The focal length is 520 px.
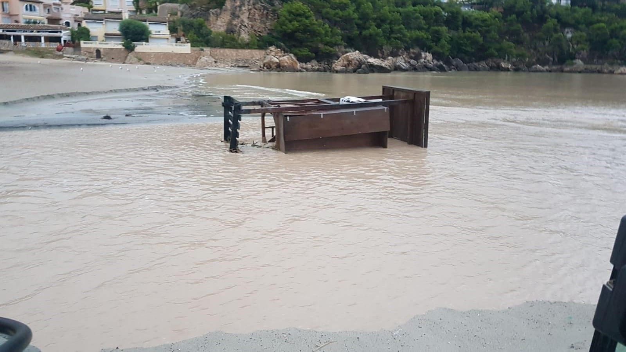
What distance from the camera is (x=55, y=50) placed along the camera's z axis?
200 feet

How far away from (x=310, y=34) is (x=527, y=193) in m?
64.3

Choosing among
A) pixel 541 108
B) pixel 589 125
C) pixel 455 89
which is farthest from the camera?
pixel 455 89

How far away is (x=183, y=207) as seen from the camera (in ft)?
23.5

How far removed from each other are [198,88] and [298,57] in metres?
41.3

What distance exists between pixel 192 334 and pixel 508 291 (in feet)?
9.57

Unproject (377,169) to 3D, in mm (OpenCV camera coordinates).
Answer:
(1212, -122, 9805)

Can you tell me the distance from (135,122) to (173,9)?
69779mm

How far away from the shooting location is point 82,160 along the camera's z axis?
996 centimetres

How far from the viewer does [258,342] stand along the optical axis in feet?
12.9

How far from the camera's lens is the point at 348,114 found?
11.2m

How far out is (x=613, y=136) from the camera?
47.4ft

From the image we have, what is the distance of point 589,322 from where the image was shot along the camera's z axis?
14.0ft

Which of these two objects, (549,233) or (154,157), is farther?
(154,157)

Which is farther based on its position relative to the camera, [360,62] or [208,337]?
[360,62]

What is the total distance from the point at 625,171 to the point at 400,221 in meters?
6.04

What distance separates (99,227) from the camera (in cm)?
636

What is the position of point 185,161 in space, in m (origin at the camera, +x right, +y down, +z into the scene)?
(-2.47, -0.28, 10.05)

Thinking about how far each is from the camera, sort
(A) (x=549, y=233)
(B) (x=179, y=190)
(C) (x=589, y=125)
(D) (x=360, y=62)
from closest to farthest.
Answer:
(A) (x=549, y=233), (B) (x=179, y=190), (C) (x=589, y=125), (D) (x=360, y=62)

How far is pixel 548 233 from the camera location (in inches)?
257

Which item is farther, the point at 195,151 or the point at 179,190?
the point at 195,151

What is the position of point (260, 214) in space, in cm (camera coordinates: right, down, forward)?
(-70, 52, 694)

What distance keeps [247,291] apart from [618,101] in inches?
1114
